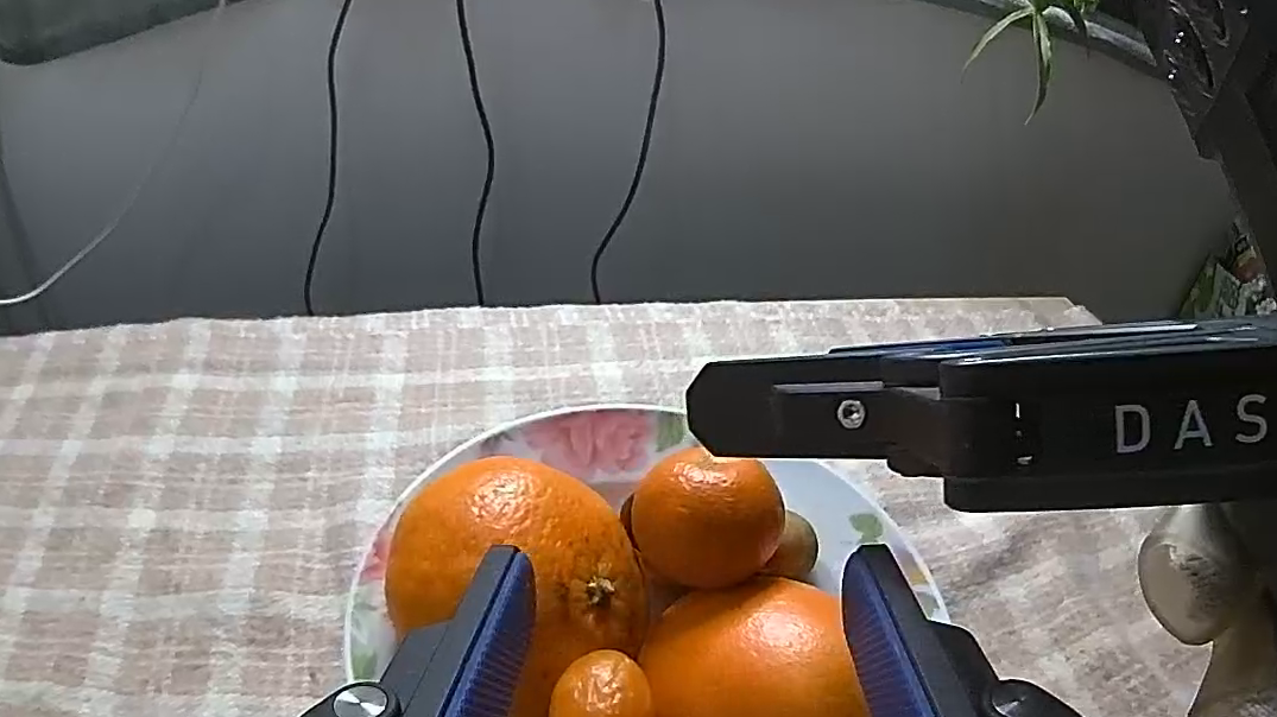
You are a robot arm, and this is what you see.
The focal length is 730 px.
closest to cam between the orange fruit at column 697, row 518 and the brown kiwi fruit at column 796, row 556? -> That's the orange fruit.
